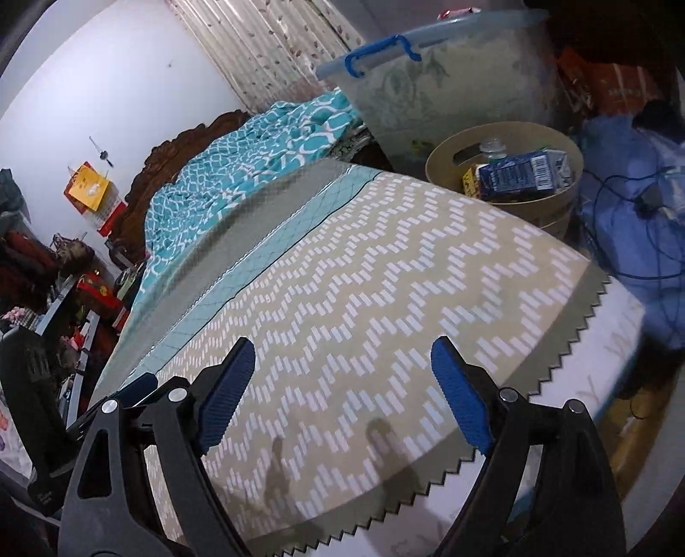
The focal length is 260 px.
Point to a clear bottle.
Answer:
(492,147)

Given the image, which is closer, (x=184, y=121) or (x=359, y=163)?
(x=359, y=163)

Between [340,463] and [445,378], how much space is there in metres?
0.10

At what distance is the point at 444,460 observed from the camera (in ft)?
0.36

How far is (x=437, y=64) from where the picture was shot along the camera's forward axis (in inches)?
11.55

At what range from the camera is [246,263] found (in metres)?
0.38

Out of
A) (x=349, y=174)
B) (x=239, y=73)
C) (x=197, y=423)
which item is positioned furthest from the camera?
(x=239, y=73)

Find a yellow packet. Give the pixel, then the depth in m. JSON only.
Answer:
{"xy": [469, 182], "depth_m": 0.342}

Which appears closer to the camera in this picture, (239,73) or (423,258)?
(423,258)

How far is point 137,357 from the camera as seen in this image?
1.385 ft

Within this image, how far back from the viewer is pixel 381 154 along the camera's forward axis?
2.171 ft

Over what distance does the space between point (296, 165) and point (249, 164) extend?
56.1 centimetres

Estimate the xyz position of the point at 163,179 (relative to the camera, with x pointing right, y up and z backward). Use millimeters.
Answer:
(-1578, 867, -1840)

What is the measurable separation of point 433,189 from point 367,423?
22.2 centimetres

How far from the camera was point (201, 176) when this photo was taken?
5.637 feet

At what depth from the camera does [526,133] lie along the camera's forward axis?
0.910ft

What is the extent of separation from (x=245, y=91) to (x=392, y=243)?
2.53 m

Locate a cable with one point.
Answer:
[634,206]

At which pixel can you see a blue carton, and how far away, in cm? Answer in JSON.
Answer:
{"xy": [518, 173], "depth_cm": 22.0}

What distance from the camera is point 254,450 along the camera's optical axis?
0.17 metres

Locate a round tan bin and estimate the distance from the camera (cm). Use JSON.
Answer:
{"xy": [537, 203], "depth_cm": 20.0}

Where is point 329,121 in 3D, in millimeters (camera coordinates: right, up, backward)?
(-33, 450, -668)
